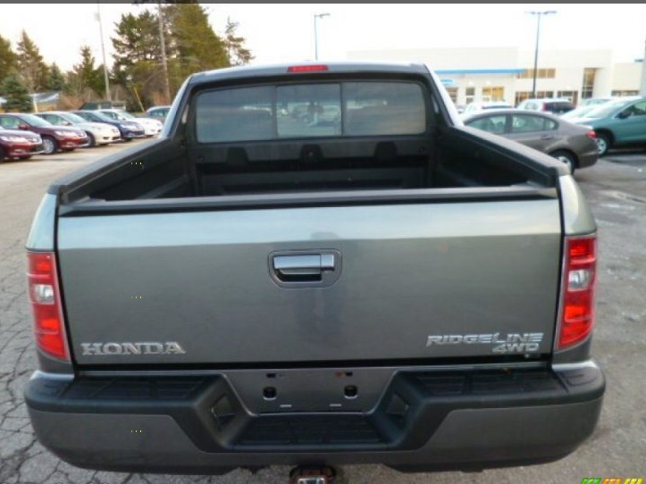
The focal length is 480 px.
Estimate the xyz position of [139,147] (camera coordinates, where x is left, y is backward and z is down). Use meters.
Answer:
(1.05, -2.73, -0.54)

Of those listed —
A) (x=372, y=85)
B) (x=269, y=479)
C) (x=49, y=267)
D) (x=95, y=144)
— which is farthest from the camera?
(x=95, y=144)

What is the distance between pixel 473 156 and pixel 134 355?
216 cm

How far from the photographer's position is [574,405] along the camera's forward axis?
1749 millimetres

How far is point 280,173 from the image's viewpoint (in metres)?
3.67

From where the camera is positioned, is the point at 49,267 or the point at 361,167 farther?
the point at 361,167

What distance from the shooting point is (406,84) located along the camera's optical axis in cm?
349

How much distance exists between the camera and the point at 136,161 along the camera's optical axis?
2613mm

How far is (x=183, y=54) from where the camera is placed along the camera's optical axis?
50.2m

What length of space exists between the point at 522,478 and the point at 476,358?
3.80 feet

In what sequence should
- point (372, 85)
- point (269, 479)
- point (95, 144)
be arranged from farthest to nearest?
point (95, 144)
point (372, 85)
point (269, 479)

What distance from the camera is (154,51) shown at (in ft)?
159

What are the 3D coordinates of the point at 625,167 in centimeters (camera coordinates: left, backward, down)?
(-840, -1358, -207)

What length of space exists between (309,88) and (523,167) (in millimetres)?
1835

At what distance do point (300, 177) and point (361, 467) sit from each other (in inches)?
81.8

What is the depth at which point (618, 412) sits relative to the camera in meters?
3.06

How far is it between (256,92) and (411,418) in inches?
100

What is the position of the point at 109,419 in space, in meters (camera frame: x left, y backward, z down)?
(0.78, -1.72, 0.65)

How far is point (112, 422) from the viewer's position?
1.72 metres

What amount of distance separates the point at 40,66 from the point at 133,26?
25.8m

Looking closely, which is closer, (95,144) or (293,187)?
(293,187)

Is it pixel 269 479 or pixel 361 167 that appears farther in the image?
pixel 361 167

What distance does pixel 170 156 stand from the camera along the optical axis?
3.18 m
